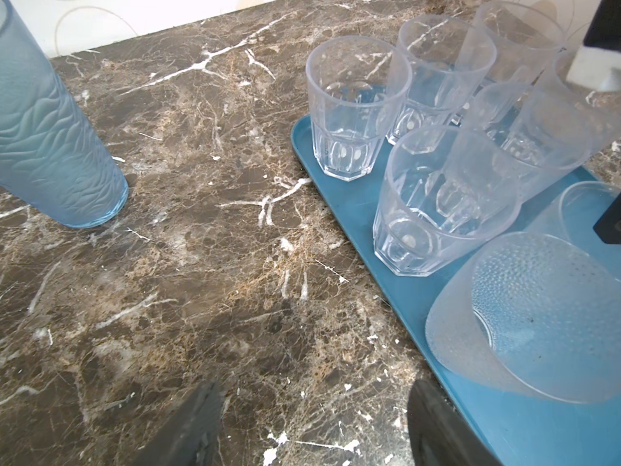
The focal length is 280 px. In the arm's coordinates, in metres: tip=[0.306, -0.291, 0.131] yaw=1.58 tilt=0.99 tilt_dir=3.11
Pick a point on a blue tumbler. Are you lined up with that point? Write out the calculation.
Blue tumbler: pixel (0, 114)
Where the gripper would land if lowered vertically: (302, 402)
Offset right in the image ~ -0.172 m
Offset up in the image ~ 0.130 m
Image right, in the arm's axes = (cos(yaw), sin(yaw)) = (cos(1.58), sin(1.58)) = (-0.009, 1.000)
Image up, in the arm's axes = (-sin(yaw), cos(yaw)) = (-1.000, -0.009)
Move = offset right * image right + offset up * image up = -0.172 * (-0.009, 1.000) + 0.130 * (-1.000, -0.009) = (-0.128, -0.173) m
Target = tip + move = (0.306, -0.291) + (-0.128, -0.173) = (0.178, -0.464) m
Distance to move = sqrt((-0.128)**2 + (-0.173)**2) = 0.215 m
Lined up (within 0.02 m)? 0.215 >= 0.02, so no
